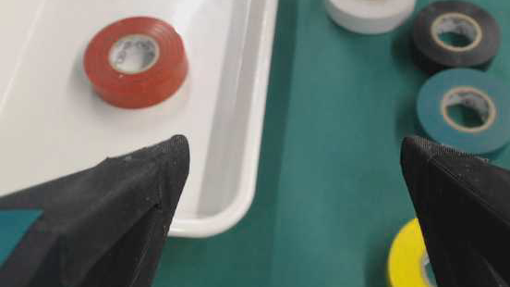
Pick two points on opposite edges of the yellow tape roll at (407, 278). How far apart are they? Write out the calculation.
Real span ≈ 2.3 cm
Edge pixels: (389, 284), (425, 273)
Apparent span = √((425 - 389)² + (284 - 273)²) = 38 px
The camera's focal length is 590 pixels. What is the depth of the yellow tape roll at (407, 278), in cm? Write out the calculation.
Depth = focal length · real span / apparent span = 590 · 2.3 / 38 = 35.7 cm
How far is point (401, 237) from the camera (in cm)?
36.6
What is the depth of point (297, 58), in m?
0.46
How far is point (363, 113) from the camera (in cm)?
43.4
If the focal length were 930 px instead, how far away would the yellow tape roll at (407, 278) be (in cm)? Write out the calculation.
Depth = focal length · real span / apparent span = 930 · 2.3 / 38 = 56.3 cm
